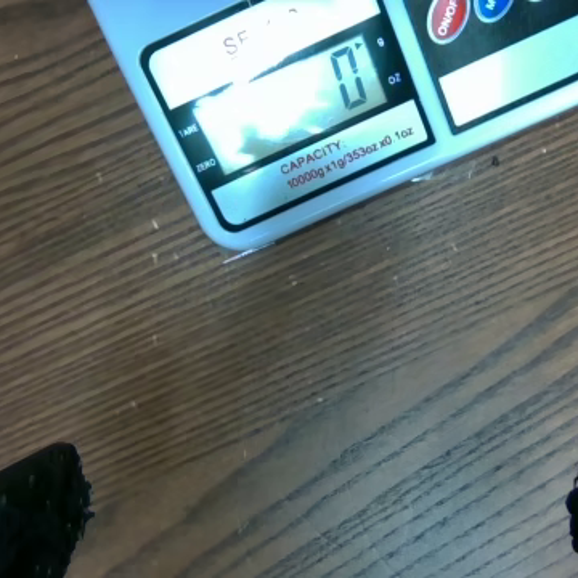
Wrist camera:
how much to move the arm left or right and up or down so it lines up with the white digital scale seen at (313, 97)
Answer: 0.007 m to the left and 0.056 m up.
